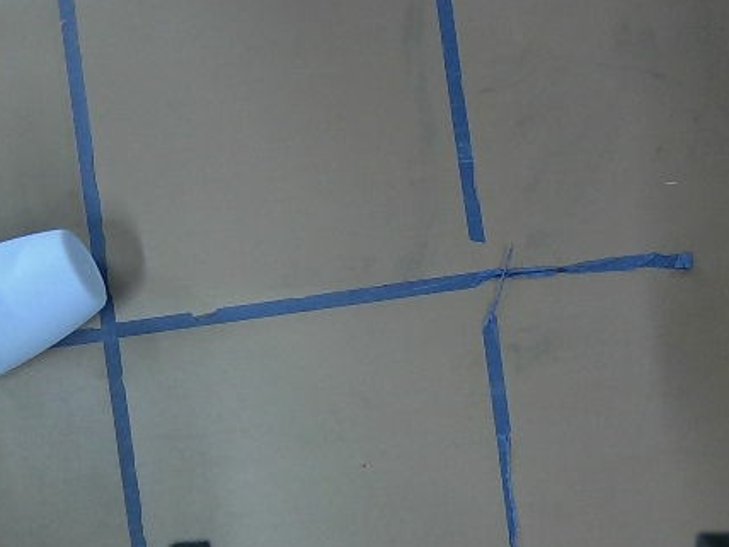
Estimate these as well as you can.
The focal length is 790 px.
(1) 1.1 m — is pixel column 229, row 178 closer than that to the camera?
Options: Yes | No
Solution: Yes
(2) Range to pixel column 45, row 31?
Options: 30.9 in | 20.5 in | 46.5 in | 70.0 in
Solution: 20.5 in
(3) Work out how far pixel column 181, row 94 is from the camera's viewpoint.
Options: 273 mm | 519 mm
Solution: 519 mm
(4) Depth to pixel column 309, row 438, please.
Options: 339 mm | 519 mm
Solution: 519 mm
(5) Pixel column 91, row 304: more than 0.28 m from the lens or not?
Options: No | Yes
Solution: Yes
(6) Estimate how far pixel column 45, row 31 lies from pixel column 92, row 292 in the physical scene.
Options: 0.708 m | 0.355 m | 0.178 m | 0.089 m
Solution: 0.178 m
